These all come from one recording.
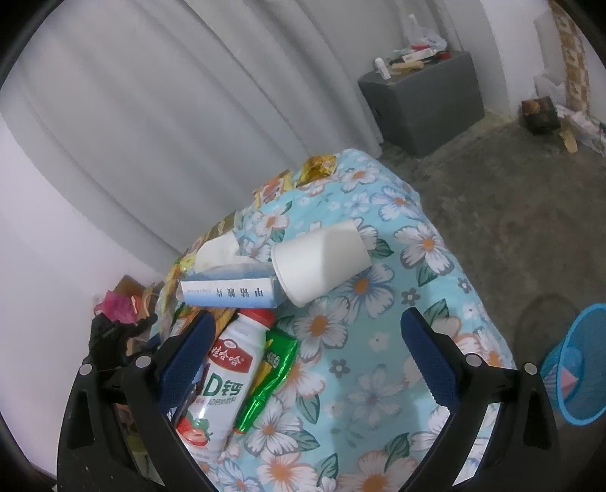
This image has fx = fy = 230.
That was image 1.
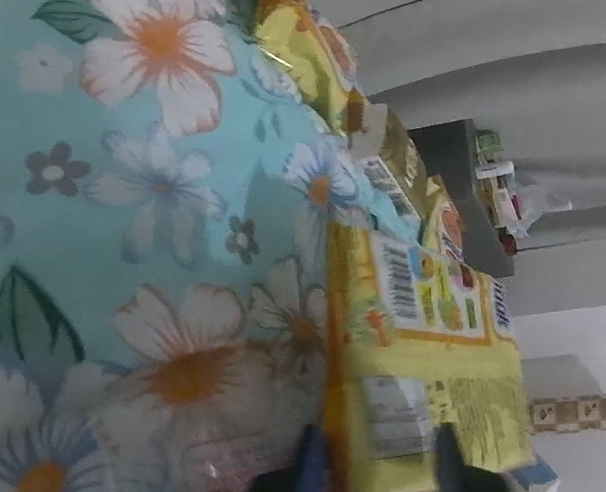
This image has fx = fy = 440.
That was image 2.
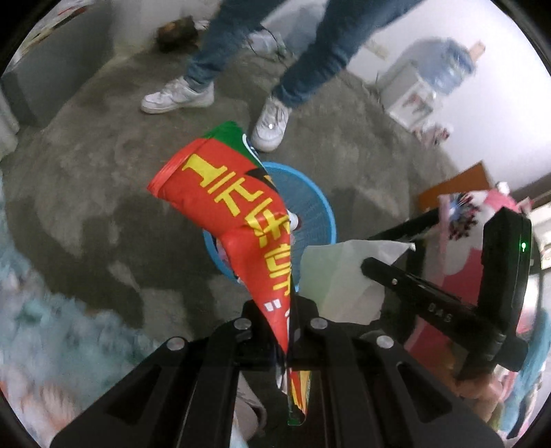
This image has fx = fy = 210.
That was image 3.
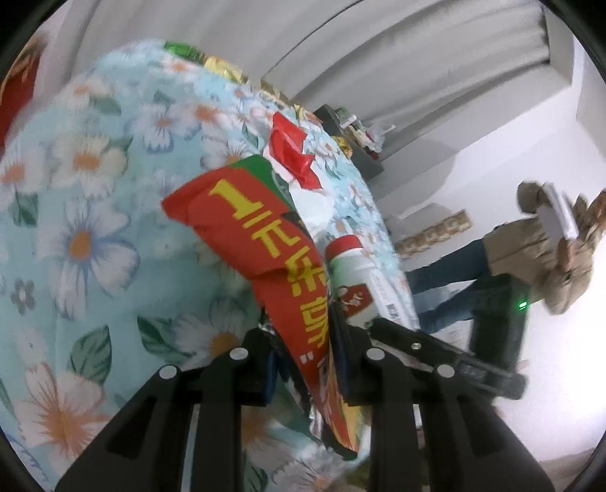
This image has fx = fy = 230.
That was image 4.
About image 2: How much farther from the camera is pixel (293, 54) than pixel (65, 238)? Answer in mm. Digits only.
103
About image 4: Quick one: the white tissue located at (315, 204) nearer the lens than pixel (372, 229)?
Yes
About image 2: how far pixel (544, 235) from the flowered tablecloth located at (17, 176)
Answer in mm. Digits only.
1698
